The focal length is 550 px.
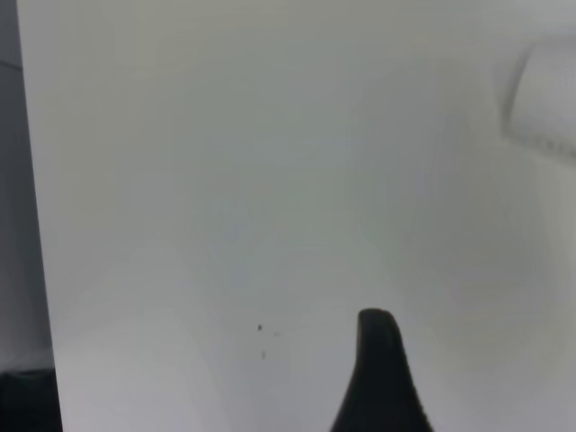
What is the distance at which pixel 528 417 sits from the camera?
0.367m

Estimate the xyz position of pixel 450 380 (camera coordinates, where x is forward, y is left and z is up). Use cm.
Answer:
(38.5, -10.8, -11.0)

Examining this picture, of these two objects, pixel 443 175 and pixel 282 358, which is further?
pixel 282 358

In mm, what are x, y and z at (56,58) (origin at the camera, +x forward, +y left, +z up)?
(520, 222, 153)

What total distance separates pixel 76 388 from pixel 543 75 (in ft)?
1.498

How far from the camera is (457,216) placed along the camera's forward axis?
38.8 centimetres

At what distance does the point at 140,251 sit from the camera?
1.573ft

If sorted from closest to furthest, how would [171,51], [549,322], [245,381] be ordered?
[549,322] → [245,381] → [171,51]

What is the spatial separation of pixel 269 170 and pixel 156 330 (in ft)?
0.554

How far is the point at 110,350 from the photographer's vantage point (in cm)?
48.7

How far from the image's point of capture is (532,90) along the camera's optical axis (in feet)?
1.227

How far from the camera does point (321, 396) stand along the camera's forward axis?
0.417m

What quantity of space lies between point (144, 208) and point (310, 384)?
0.205 m

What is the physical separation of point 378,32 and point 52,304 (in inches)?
14.64

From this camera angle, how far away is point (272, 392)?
432mm

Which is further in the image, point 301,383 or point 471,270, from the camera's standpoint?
point 301,383

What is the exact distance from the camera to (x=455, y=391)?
38.4 centimetres

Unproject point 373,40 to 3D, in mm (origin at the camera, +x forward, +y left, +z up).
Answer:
(413, -59, 136)

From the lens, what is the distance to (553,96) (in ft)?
1.210

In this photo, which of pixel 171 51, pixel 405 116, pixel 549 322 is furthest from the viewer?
pixel 171 51

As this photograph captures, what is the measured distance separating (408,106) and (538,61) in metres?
0.089

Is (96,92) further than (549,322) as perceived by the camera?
Yes

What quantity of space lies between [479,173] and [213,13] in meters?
0.253
